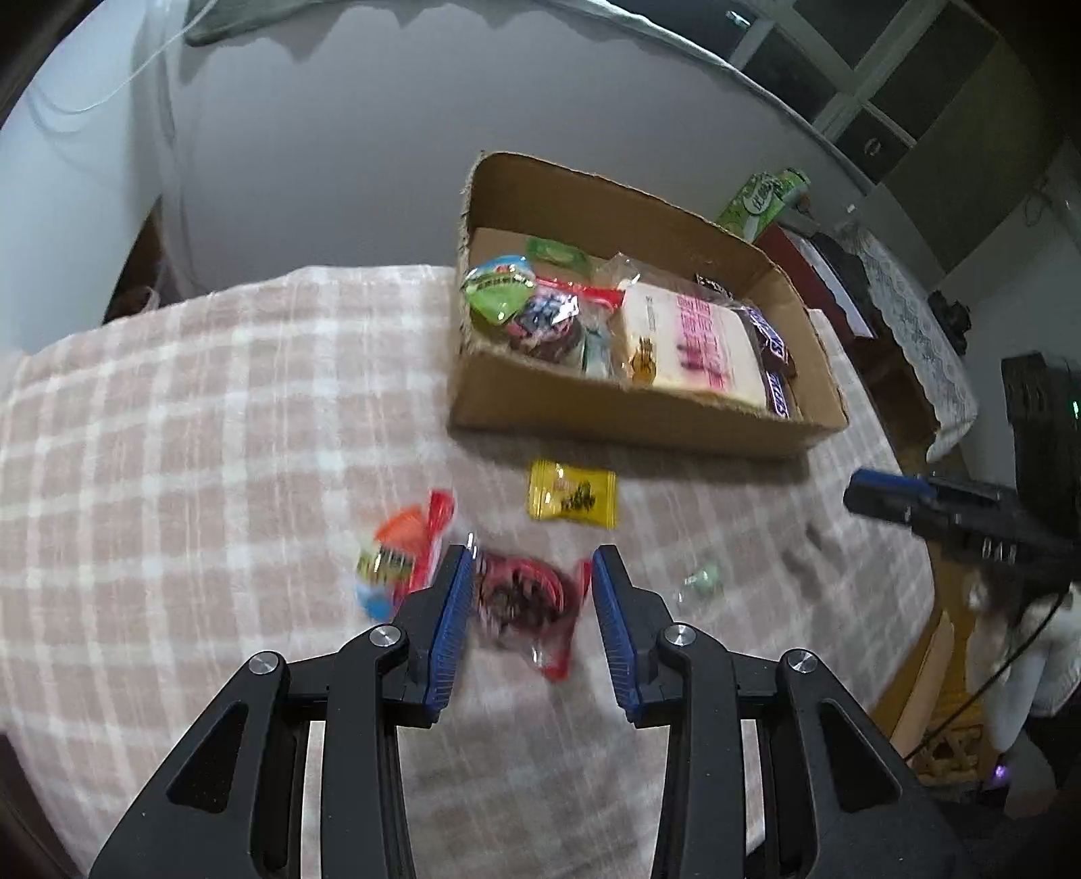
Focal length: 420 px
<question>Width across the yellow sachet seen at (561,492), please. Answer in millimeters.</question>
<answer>25mm</answer>
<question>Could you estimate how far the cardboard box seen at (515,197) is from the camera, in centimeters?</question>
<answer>24cm</answer>
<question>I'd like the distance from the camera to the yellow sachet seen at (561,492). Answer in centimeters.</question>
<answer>20cm</answer>
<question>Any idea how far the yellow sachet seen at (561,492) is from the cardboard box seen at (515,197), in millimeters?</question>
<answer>195mm</answer>
